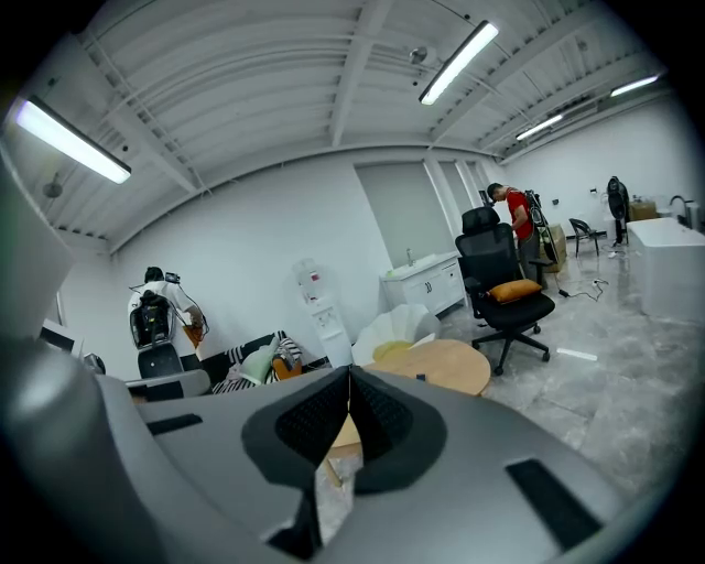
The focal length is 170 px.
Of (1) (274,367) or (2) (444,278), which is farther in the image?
(2) (444,278)

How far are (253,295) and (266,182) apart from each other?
143.5cm

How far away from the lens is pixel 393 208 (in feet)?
7.774

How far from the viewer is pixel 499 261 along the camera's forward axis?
1.098m

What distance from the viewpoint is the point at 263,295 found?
1.826 m

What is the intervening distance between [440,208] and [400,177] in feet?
2.990

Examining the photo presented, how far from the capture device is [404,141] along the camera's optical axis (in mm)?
2084

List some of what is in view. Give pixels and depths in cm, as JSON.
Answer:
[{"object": "tabletop", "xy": [442, 364], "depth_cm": 72.7}]

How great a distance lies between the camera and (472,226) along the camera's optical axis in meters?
1.199

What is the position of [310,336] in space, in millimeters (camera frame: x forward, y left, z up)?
(1978, 518, -611)

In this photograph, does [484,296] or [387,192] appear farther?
[387,192]

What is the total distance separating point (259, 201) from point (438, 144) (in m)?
3.211

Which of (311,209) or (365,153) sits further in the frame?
(365,153)

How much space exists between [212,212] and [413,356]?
101.92 inches

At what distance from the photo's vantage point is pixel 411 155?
2.371 metres

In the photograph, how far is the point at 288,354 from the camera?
1.432m

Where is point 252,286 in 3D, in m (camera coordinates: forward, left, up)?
(1.787, 1.166, 0.003)

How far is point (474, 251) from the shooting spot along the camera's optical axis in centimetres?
121.1
